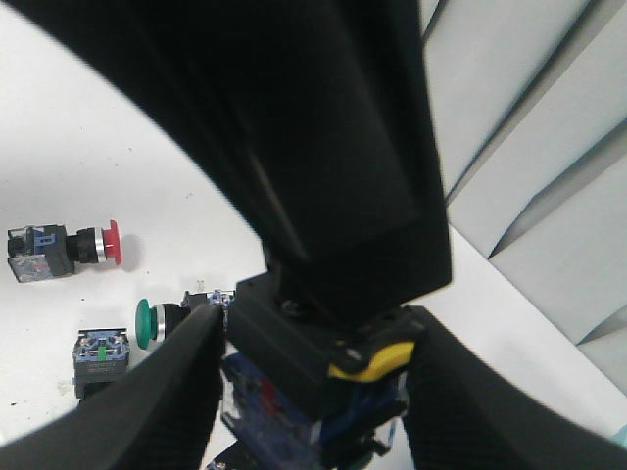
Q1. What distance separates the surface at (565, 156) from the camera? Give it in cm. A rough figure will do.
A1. 44 cm

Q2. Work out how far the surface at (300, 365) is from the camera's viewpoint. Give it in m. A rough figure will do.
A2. 0.10 m

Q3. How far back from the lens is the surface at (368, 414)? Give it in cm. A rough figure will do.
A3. 11 cm

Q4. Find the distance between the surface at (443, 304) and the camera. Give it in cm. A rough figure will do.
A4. 51 cm

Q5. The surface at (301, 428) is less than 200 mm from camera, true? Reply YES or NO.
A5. YES

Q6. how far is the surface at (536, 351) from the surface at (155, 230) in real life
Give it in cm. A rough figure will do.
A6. 41 cm

